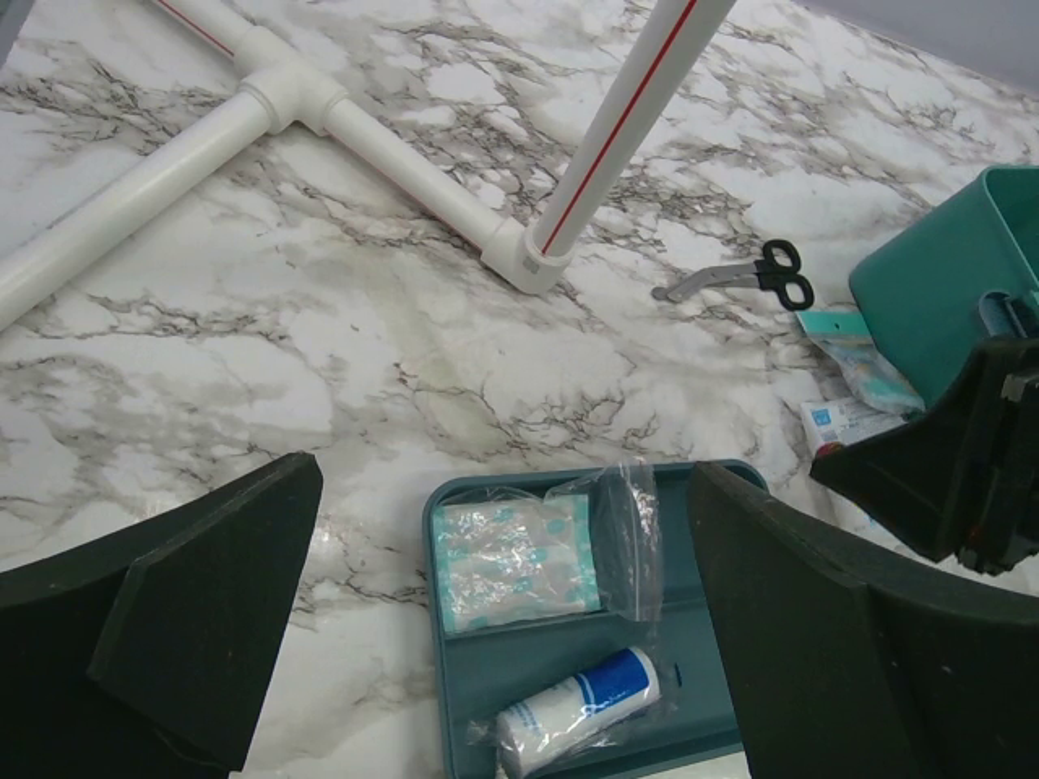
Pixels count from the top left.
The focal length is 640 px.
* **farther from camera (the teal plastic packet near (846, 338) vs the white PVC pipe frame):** the teal plastic packet
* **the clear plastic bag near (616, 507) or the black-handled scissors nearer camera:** the clear plastic bag
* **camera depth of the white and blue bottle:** 30.0 cm
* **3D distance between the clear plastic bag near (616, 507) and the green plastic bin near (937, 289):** 29.6 cm
